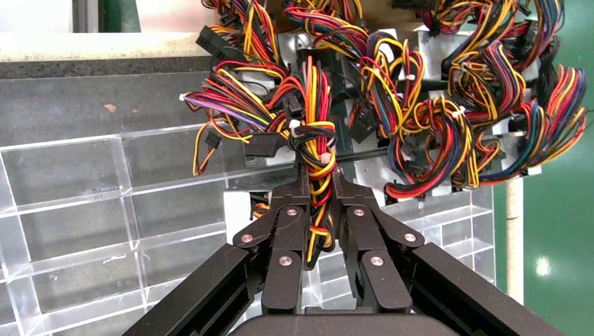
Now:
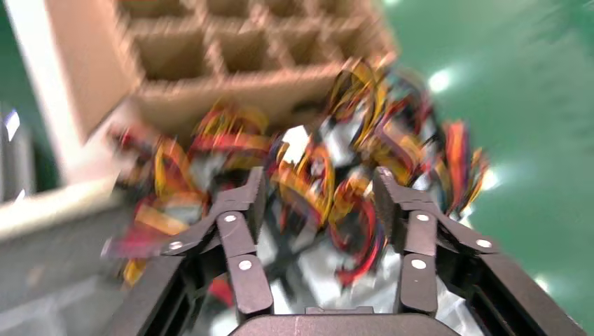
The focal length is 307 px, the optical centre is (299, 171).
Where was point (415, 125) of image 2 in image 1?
[526, 58]
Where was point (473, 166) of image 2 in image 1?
[571, 124]
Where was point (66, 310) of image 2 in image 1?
[136, 144]
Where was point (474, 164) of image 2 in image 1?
[573, 121]
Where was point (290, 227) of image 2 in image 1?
[358, 127]
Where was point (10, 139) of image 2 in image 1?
out of view
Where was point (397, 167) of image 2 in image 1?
[492, 98]
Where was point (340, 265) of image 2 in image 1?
[392, 179]
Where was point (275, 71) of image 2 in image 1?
out of view
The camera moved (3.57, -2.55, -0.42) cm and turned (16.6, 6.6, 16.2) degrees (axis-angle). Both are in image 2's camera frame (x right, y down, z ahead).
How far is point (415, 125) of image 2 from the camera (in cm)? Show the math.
Same point in image 1: (526, 58)
Lens distortion: small
Without the rotation = (526, 58) rotated by (-16.6, -6.6, -16.2) degrees = (438, 110)
Disparity in x = 438 - 415 = 23 px
Pixels from centre = 438 - 299 = 139 px
Depth = (focal length * move right - pixels from centre * move ahead) / disparity = (307 * 3.57 - 139 * (-0.42)) / 23 = (1095.99 - (-58.38)) / 23 = 1154.37 / 23 = 50.2 cm
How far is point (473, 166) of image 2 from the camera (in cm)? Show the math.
Same point in image 1: (571, 124)
Lens distortion: small
Without the rotation = (571, 124) rotated by (-16.6, -6.6, -16.2) degrees = (498, 151)
Disparity in x = 498 - 473 = 25 px
Pixels from centre = 498 - 299 = 199 px
Depth = (focal length * move right - pixels from centre * move ahead) / disparity = (307 * 3.57 - 199 * (-0.42)) / 25 = (1095.99 - (-83.58)) / 25 = 1179.57 / 25 = 47.2 cm
